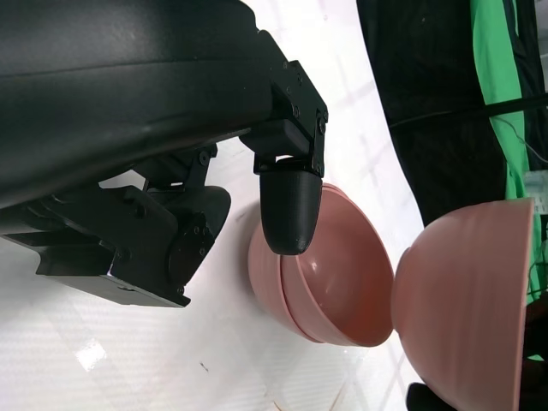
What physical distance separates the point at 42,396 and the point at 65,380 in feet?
0.035

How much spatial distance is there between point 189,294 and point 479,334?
0.569 feet

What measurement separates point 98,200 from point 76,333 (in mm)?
141

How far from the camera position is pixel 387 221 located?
49.2cm

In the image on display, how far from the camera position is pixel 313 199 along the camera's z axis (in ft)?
0.445

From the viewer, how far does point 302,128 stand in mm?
123

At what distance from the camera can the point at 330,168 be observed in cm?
39.0

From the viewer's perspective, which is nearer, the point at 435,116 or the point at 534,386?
the point at 534,386

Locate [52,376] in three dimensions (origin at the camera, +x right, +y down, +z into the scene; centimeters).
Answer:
(-11.4, 8.7, 17.0)

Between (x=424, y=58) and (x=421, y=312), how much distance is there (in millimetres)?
691

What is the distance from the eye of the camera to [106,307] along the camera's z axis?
0.193 meters

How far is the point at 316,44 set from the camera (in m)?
0.393

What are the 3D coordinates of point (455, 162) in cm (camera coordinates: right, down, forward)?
(41.0, -10.0, 77.9)

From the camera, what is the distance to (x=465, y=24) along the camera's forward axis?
0.644 m

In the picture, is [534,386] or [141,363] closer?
[534,386]

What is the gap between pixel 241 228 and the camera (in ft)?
0.911

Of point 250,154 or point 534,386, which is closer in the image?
point 534,386
